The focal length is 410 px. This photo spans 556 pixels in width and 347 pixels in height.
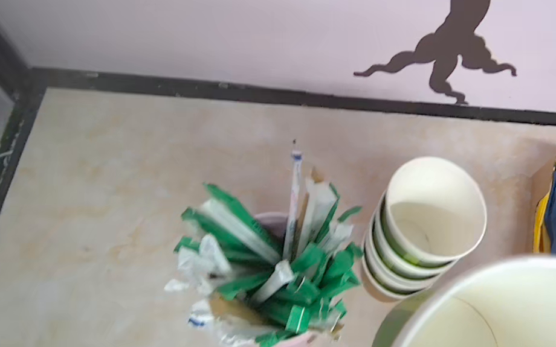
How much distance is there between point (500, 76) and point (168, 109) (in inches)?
19.32

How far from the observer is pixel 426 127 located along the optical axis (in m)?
0.584

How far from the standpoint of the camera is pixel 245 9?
534 mm

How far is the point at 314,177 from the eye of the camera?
31.3cm

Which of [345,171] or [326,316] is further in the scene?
[345,171]

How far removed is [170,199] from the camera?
1.801ft

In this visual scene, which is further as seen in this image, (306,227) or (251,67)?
(251,67)

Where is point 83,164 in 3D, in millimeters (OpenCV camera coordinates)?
(-229, -10, 574)

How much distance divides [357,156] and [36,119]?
414mm

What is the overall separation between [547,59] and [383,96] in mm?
255

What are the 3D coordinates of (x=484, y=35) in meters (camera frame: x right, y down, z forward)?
(0.290, -0.183, 0.524)

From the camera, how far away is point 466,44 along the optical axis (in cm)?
53.7

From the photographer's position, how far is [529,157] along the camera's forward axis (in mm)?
553

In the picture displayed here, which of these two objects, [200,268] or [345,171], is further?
[345,171]

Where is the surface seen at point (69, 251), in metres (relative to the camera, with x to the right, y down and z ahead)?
(-0.225, 0.084, 0.525)

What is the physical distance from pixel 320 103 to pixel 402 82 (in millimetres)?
129

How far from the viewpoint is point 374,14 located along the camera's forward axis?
51.8 cm

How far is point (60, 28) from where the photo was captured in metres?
0.594

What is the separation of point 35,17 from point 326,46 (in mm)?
354

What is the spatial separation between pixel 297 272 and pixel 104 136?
1.267 ft

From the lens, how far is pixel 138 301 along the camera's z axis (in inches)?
19.53

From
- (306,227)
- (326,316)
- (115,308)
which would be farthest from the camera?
(115,308)

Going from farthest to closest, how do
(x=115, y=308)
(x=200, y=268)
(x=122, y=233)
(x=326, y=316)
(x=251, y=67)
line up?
(x=251, y=67) > (x=122, y=233) > (x=115, y=308) > (x=200, y=268) > (x=326, y=316)
